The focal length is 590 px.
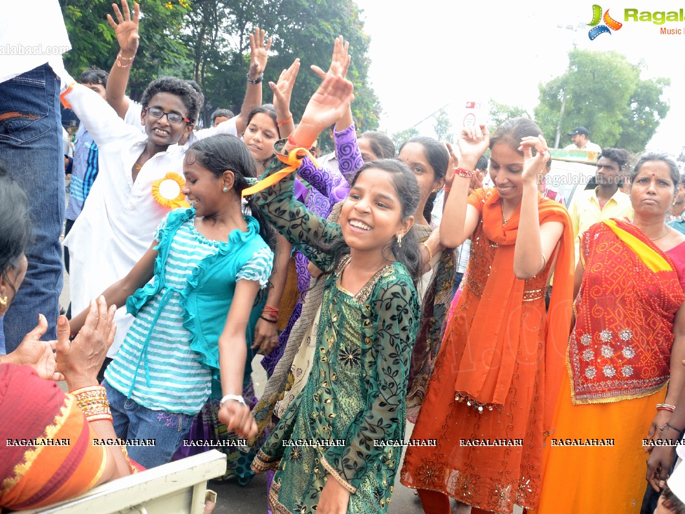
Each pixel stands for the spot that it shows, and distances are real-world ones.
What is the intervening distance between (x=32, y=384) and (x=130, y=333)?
1.19m

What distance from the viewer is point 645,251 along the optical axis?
2.82 meters

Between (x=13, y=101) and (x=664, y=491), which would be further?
(x=13, y=101)

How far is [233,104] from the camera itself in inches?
761

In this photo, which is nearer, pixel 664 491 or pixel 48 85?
pixel 664 491

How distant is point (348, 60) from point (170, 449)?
1.80 m

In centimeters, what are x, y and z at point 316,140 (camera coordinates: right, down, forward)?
(-11, -48, 241)

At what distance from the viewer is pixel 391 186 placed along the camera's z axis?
2204 millimetres

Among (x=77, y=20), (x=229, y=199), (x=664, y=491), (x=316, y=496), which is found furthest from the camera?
(x=77, y=20)

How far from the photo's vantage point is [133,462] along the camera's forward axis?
1.71 meters

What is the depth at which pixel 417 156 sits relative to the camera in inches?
120

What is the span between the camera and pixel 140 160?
308cm

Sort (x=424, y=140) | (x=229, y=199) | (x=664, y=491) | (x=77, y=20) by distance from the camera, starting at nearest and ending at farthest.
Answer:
(x=664, y=491)
(x=229, y=199)
(x=424, y=140)
(x=77, y=20)

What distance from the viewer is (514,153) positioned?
2649 mm

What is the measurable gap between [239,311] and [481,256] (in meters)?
1.23

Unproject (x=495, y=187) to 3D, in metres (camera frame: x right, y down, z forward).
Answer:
(0.74, -0.33, 2.81)

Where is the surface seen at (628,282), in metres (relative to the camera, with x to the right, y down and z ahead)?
(1.36, 0.12, 2.78)

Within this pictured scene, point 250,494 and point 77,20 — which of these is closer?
point 250,494

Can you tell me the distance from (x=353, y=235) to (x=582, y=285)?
4.72 feet

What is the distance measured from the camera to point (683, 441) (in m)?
2.19

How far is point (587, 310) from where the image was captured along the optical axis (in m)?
2.89

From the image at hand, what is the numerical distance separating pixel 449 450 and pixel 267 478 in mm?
927

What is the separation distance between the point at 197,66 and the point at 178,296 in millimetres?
17428
